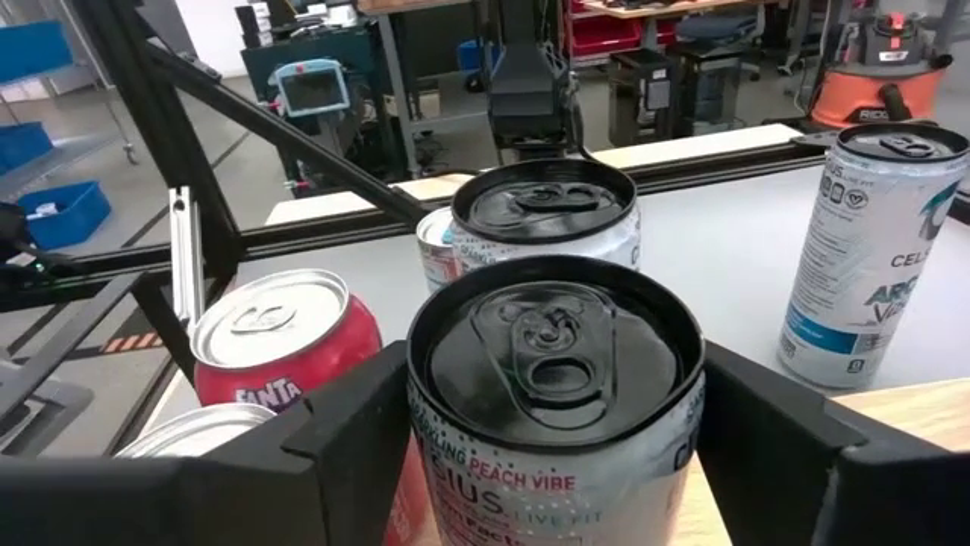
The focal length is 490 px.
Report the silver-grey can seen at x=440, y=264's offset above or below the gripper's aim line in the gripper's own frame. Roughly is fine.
3 cm down
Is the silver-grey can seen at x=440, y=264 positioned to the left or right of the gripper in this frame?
Left
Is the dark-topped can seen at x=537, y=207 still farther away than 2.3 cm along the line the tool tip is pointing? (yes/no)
Yes
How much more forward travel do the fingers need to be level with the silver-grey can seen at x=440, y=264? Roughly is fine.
Approx. 16 cm
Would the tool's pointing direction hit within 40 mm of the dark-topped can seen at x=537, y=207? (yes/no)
Yes
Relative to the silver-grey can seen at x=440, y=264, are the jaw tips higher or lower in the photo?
Lower
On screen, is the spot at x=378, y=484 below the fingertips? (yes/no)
Yes
